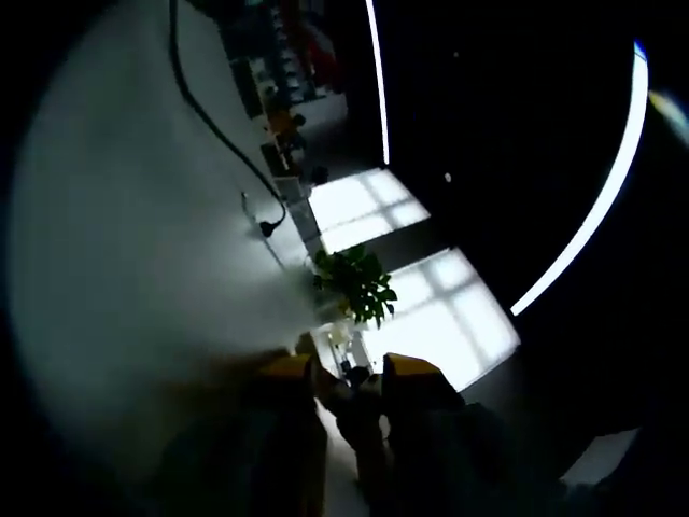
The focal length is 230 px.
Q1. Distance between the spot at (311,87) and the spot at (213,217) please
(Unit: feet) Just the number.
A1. 16.5

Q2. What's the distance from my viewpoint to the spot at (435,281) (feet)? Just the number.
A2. 9.4

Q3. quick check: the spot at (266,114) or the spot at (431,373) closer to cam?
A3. spot at (431,373)

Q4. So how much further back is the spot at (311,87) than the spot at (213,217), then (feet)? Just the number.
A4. 11.7

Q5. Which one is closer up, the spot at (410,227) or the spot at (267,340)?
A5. spot at (267,340)

